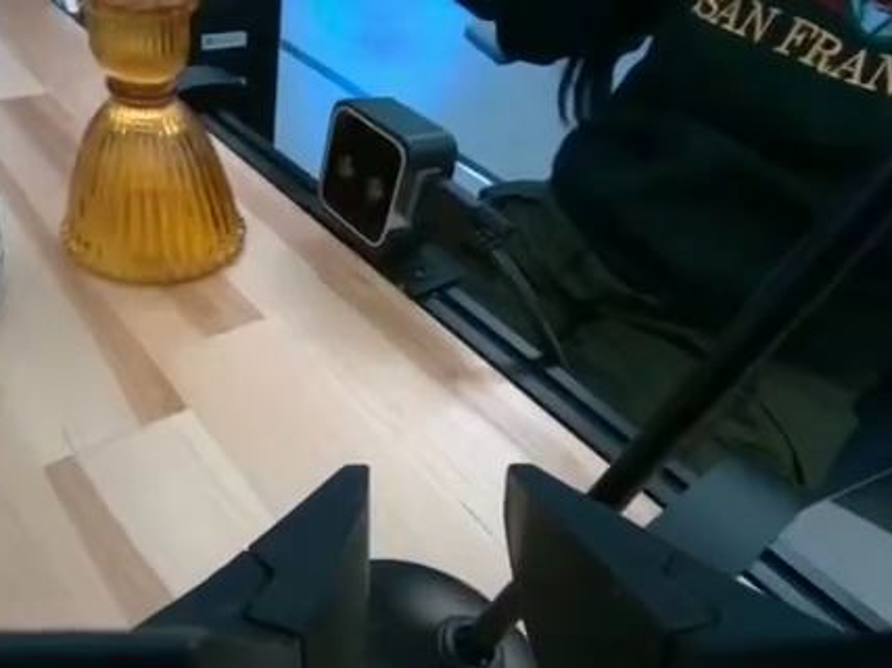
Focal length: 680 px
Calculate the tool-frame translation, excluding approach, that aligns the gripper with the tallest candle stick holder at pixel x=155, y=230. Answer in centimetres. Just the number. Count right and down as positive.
-9.5, -2.3

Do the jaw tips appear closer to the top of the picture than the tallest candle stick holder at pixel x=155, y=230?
no

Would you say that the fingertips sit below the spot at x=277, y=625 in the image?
no

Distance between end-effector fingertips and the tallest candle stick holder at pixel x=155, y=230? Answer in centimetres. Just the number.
18.9

